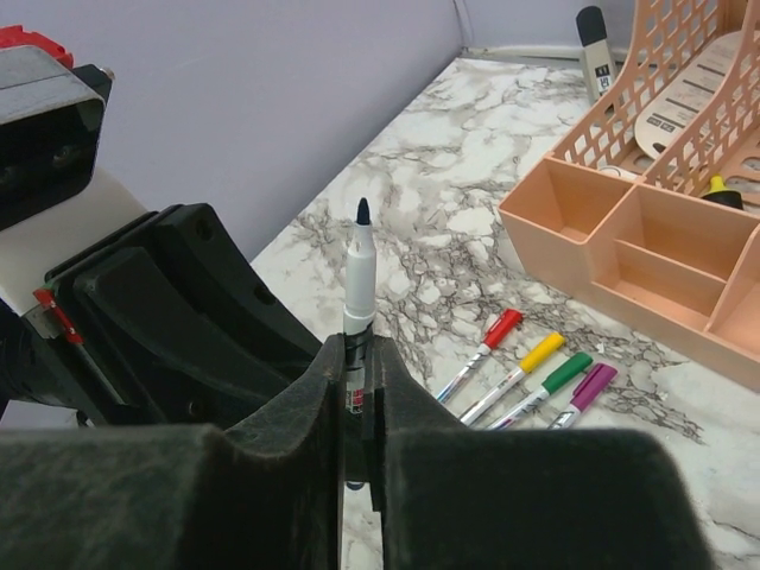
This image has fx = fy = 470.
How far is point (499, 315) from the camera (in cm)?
42.5
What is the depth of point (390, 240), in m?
0.56
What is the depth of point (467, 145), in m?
0.59
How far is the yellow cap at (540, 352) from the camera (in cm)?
37.8
